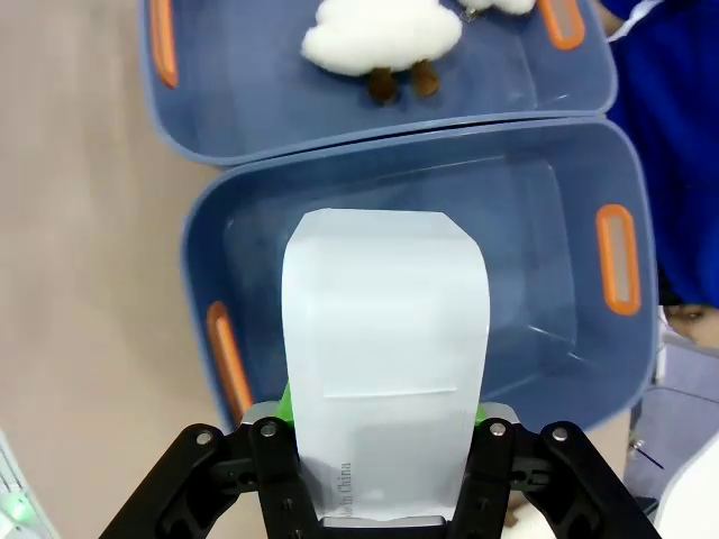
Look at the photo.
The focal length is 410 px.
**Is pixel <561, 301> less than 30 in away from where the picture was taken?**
Yes

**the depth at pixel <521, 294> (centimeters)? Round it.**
30 cm from the camera.

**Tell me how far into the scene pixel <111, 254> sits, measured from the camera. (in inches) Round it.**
Somewhere near 10 in.

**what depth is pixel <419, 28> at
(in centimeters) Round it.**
Approximately 22 cm.

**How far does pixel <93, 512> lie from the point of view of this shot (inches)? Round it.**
Roughly 10 in.

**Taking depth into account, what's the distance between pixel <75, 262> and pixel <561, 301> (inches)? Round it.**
15 in or so.

